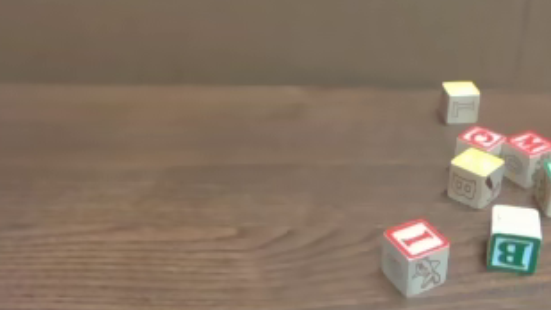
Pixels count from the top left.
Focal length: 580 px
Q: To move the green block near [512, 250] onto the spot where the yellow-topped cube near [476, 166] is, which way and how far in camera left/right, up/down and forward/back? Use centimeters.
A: Left 0.8 centimetres / up 5.1 centimetres / forward 6.2 centimetres
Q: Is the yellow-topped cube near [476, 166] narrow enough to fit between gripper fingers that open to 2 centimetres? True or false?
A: False
